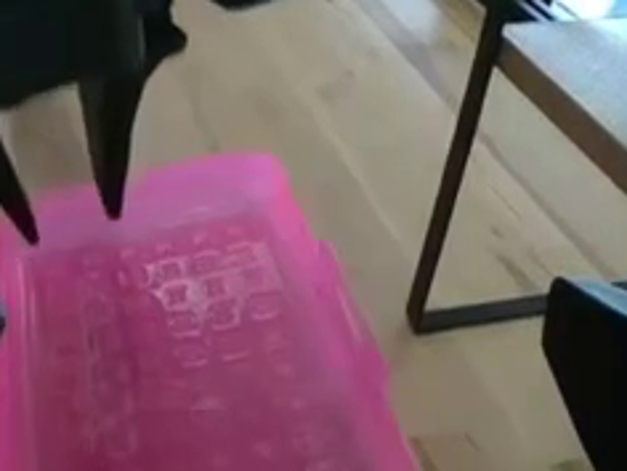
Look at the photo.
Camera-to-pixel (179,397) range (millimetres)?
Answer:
approximately 344 millimetres
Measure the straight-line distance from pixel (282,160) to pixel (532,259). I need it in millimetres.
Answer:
approximately 137 millimetres
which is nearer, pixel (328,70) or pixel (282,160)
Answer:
pixel (282,160)
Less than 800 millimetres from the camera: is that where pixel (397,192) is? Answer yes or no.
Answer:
yes
